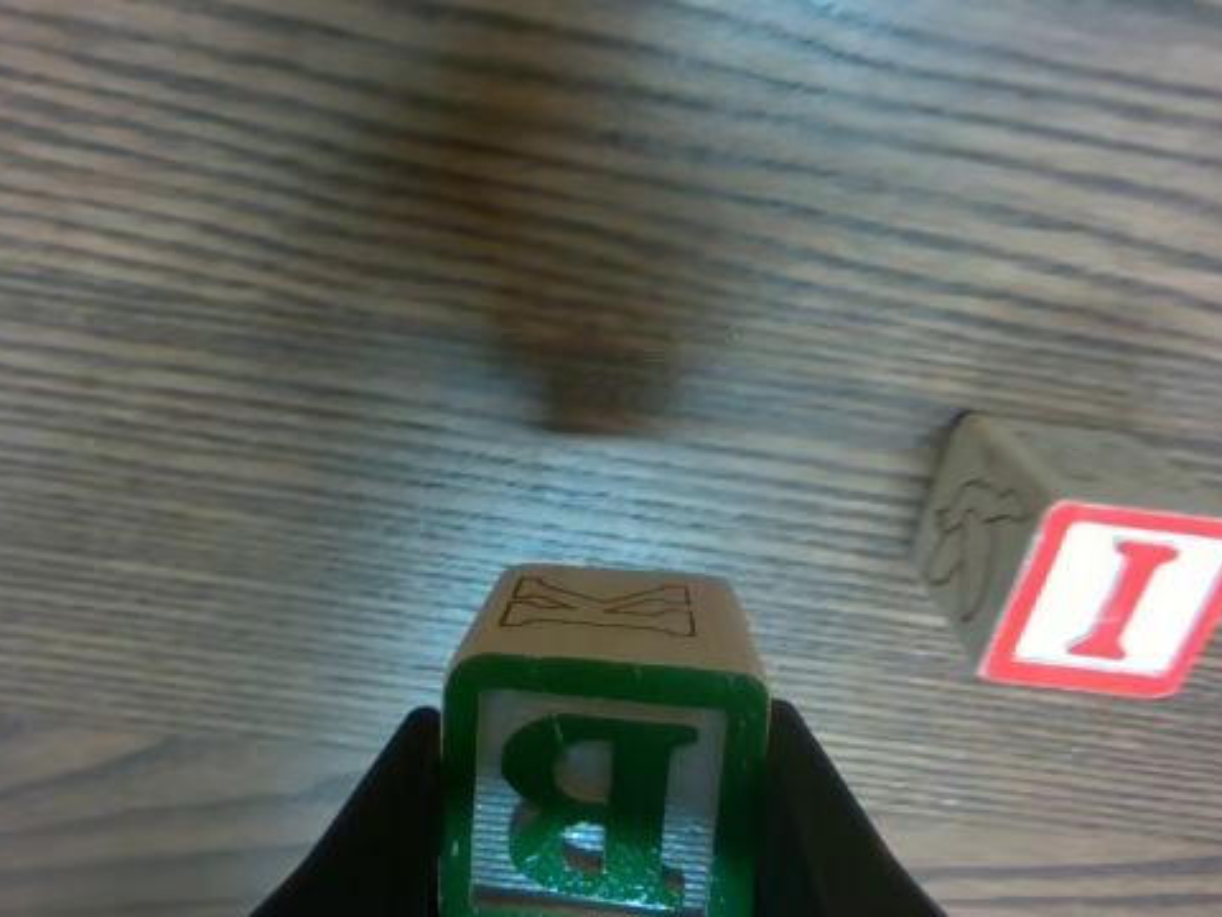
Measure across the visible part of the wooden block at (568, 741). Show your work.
Real span ~ 3.1 cm
Endpoints: (443, 740), (764, 745)
Span in pixels = sqrt((764 - 443)**2 + (745 - 740)**2) = 321 px
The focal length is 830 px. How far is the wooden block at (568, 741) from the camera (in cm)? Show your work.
Depth = focal length * real span / span in pixels = 830 * 3.1 / 321 = 8.0 cm
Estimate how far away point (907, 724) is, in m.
0.160
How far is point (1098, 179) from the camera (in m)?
0.117
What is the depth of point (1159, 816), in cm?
17.1
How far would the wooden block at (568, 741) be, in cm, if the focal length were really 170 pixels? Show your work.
Depth = focal length * real span / span in pixels = 170 * 3.1 / 321 = 1.6 cm
